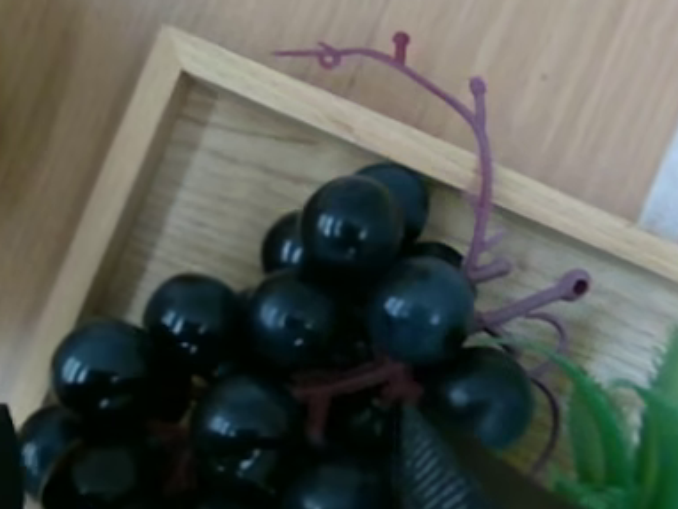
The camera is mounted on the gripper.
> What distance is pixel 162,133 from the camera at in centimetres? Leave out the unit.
16.1
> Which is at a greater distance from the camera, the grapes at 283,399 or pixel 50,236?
pixel 50,236
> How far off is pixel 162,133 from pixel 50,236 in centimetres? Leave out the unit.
4.6
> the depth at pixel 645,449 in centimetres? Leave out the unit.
13.0
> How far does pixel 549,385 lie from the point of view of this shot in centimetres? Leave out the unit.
16.9
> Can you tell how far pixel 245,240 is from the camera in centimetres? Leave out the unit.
17.1
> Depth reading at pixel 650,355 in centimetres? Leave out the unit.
17.3
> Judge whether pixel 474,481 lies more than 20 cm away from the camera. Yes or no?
No
